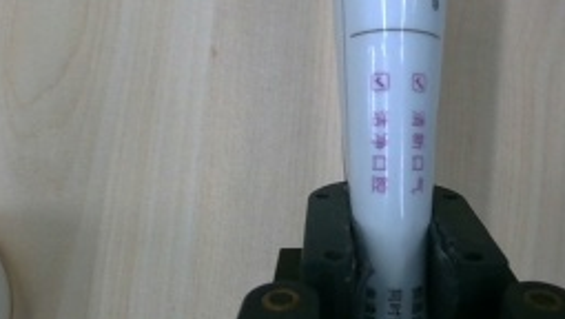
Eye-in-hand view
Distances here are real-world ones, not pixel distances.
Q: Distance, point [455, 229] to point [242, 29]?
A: around 12.0 centimetres
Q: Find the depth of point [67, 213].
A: around 18.2 centimetres
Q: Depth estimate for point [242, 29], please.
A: around 17.4 centimetres
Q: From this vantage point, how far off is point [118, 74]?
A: around 18.3 centimetres
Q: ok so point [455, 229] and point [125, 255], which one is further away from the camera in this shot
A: point [125, 255]
